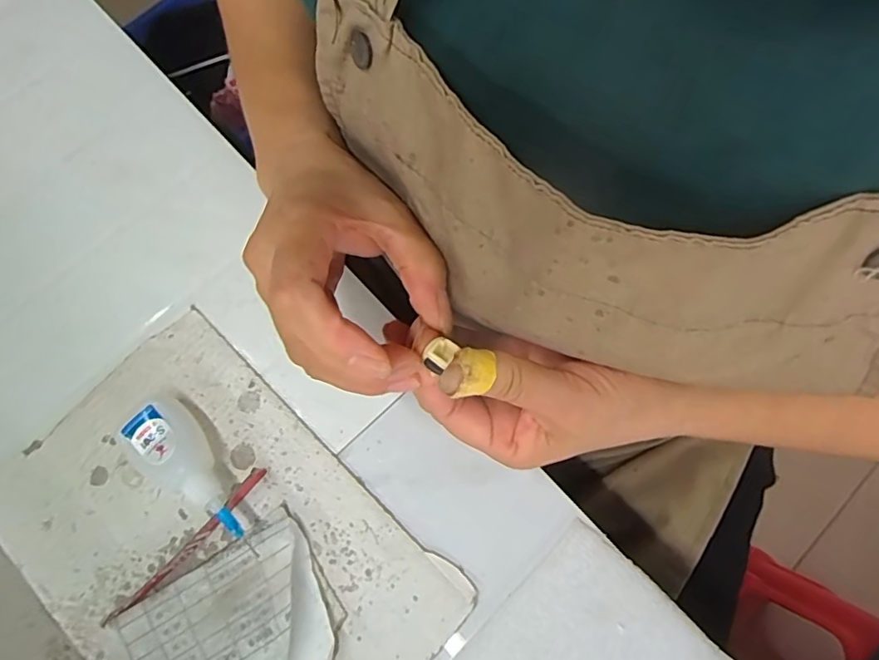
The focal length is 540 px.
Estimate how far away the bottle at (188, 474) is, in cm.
28.1
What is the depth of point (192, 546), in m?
0.275
